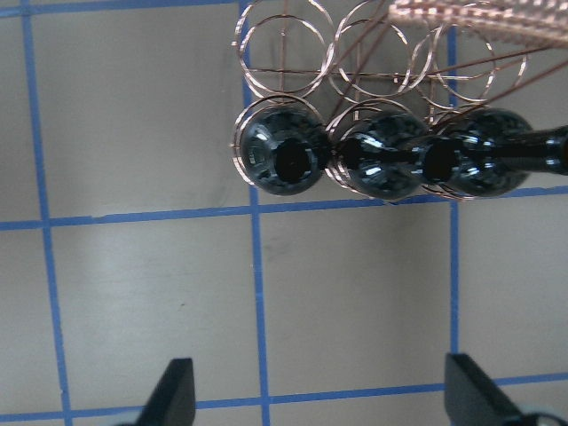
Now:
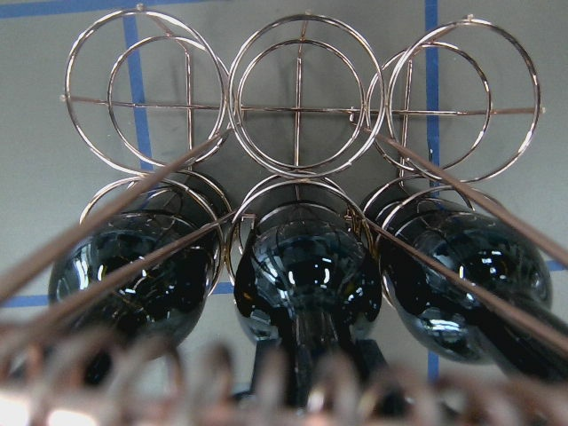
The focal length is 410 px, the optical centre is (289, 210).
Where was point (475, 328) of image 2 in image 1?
[496, 158]
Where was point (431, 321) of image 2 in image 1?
[468, 169]
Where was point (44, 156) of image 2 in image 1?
[176, 106]
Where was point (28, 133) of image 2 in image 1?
[166, 90]
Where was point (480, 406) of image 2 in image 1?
on the gripper
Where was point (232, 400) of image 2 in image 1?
on the gripper
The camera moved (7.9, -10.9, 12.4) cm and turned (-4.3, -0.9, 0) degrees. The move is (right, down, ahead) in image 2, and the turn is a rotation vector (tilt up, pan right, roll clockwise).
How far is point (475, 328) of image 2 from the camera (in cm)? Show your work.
Same point in image 1: (496, 158)
Lens distortion: small
Corrected for the turn = (496, 158) rotated by (4.3, 0.9, 0) degrees = (507, 126)
Disparity in y = 126 - 328 = -202 px
Pixels from centre = 126 - 210 = -84 px
Depth = (focal length × move down - pixels from centre × move ahead) / disparity = (410 × (-10.9) - (-84) × 12.4) / (-202) = (-4469 - (-1041.6)) / (-202) = -3427.4 / (-202) = 17.0 cm
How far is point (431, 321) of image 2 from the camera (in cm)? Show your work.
Same point in image 1: (468, 169)
Lens distortion: small
Corrected for the turn = (468, 169) rotated by (4.3, 0.9, 0) degrees = (478, 137)
Disparity in y = 137 - 321 = -184 px
Pixels from centre = 137 - 210 = -73 px
Depth = (focal length × move down - pixels from centre × move ahead) / disparity = (410 × (-10.9) - (-73) × 12.4) / (-184) = (-4469 - (-905.2)) / (-184) = -3563.8 / (-184) = 19.4 cm
